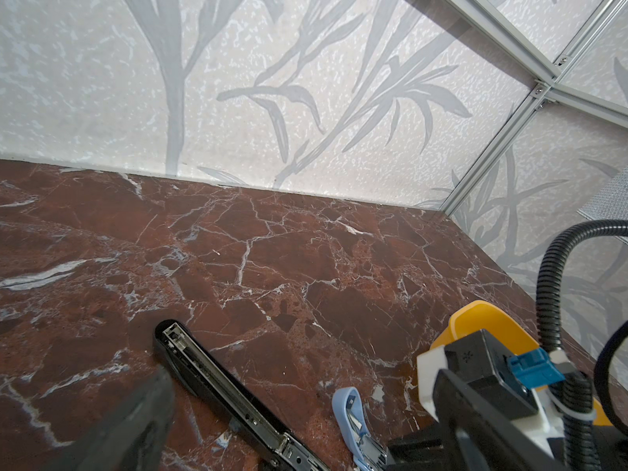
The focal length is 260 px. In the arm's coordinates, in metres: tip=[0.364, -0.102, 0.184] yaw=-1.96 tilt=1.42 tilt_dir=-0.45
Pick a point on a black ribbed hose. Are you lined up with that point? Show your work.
Black ribbed hose: at (572, 389)
Where the gripper would land if lowered straight down: below the image
Error right in the image ≈ 0.134 m
Error up in the image ≈ 0.014 m
Image right, in the arm's axes = (cos(yaw), sin(yaw)) = (cos(-1.96), sin(-1.96)) = (-0.379, -0.925)
Image up, in the arm's axes = (-sin(yaw), cos(yaw)) = (0.925, -0.379)
Move = error right × image right + error up × image up = 0.134 × (-0.379, -0.925) + 0.014 × (0.925, -0.379) = (-0.038, -0.129) m
Target = tip + move = (0.364, -0.102) + (-0.038, -0.129) = (0.326, -0.231) m
Length of the move = √((-0.038)² + (-0.129)²) = 0.134 m
Lined up (within 0.02 m)? 0.134 ≥ 0.02, so no
